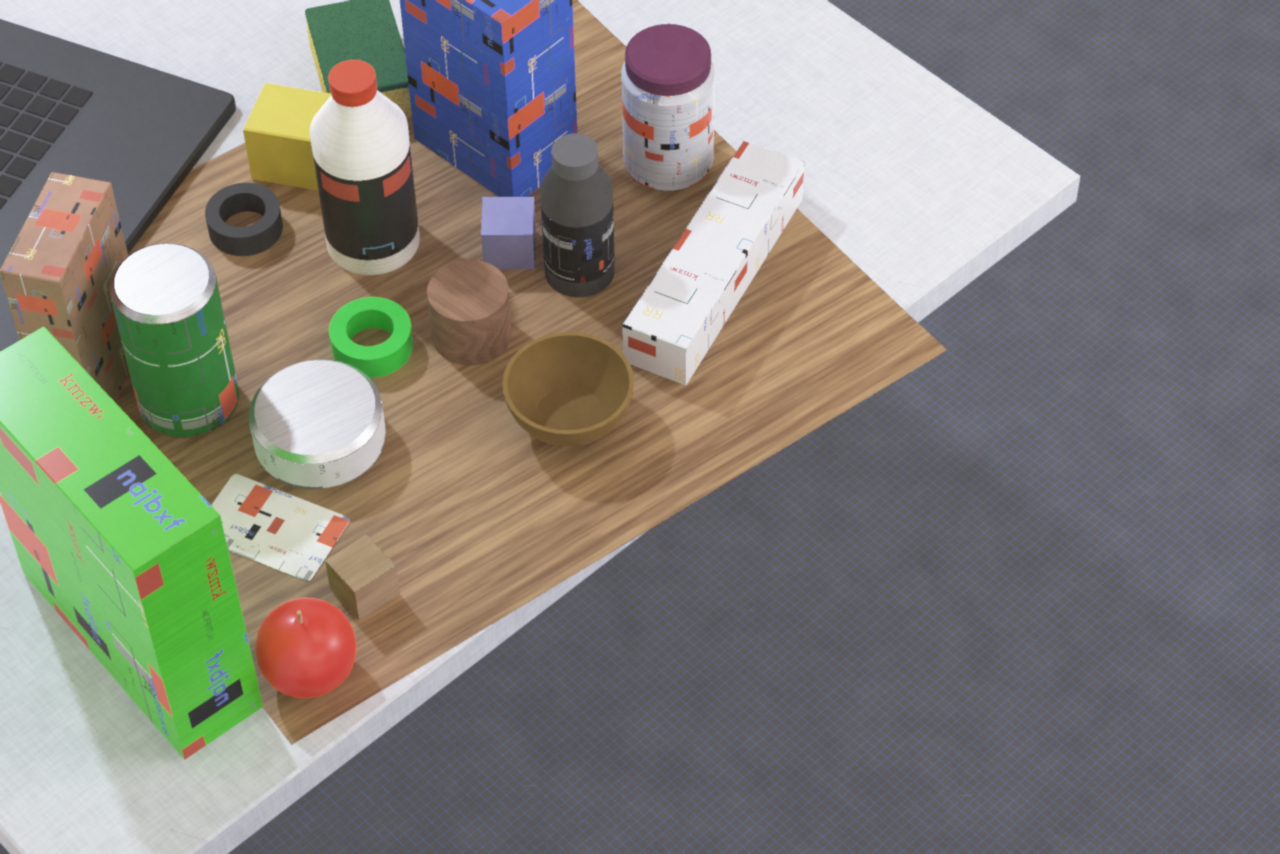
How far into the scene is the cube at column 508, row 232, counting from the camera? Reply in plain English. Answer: It's 5.9 feet away.
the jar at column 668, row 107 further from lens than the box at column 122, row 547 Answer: Yes.
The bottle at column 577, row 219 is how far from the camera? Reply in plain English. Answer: That's 5.8 feet.
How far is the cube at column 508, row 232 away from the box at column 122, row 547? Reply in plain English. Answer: Just about 1.5 feet.
